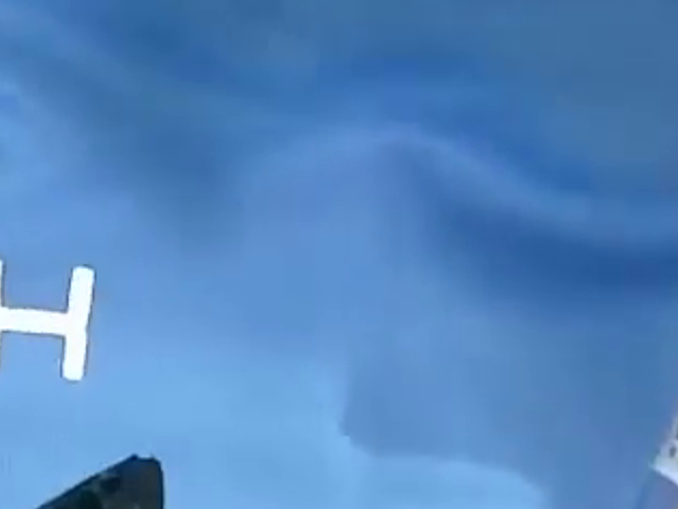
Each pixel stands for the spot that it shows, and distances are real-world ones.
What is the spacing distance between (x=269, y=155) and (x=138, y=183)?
2.2cm

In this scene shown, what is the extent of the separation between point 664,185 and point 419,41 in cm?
4.7

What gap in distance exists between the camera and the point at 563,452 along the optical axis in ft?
0.61

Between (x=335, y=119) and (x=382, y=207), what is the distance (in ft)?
0.06

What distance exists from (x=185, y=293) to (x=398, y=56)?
52 millimetres

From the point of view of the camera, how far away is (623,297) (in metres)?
0.17

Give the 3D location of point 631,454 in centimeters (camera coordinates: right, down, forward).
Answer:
(5.5, 3.8, 18.7)

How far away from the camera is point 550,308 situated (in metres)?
0.17

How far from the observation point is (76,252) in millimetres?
158

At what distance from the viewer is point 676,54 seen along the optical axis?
0.16 m

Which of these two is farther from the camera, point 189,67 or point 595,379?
point 595,379

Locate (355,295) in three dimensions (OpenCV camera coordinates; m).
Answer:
(0.003, 0.007, 0.167)

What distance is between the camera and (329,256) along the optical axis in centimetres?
16.4

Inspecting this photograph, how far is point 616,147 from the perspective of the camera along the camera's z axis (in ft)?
0.53

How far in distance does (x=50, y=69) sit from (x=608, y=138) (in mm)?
88

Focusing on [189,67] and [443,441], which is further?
[443,441]

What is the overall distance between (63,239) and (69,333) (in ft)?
0.06

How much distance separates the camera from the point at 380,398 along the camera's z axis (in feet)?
0.58

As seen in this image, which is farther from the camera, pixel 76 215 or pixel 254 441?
pixel 254 441

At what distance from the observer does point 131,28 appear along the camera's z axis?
0.478ft

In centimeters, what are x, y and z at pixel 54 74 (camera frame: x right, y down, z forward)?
(-4.3, -2.8, 14.7)
